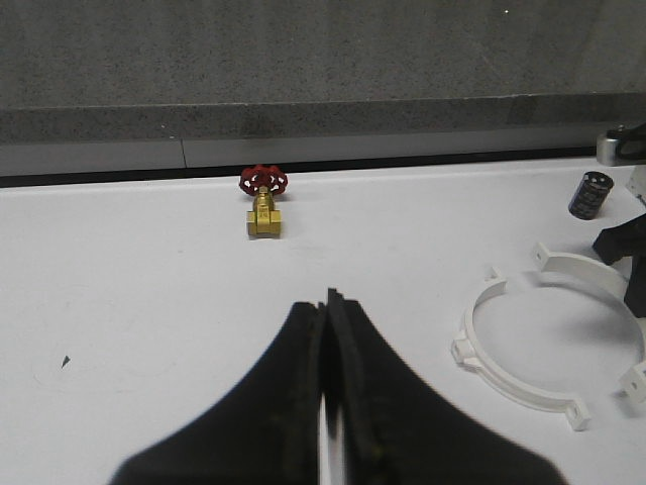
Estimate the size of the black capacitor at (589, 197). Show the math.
Physical size ≈ 5.3 cm
Endpoints: (579, 218), (602, 173)
Size in the image = sqrt((602 - 579)^2 + (218 - 173)^2) = 51 px
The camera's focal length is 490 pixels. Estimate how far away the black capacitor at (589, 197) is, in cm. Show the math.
Depth = focal length * physical size / size in the image = 490 * 5.3 / 51 = 50.9 cm
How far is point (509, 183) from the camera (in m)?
0.589
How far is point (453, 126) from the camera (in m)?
0.566
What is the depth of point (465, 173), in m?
0.601
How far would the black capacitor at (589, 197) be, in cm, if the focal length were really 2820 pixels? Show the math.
Depth = focal length * physical size / size in the image = 2820 * 5.3 / 51 = 293.1 cm
